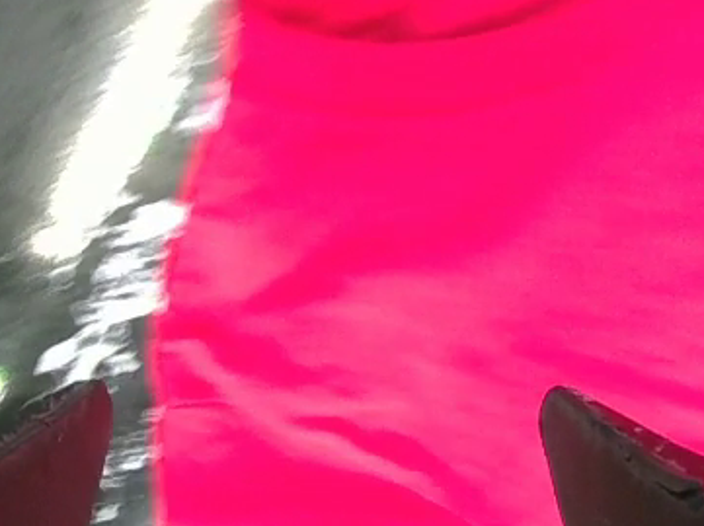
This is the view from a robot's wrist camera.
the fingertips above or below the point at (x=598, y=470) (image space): above
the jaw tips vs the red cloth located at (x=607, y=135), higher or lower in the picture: lower
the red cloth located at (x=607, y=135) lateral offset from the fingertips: right 8 cm
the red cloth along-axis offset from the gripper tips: 10 cm
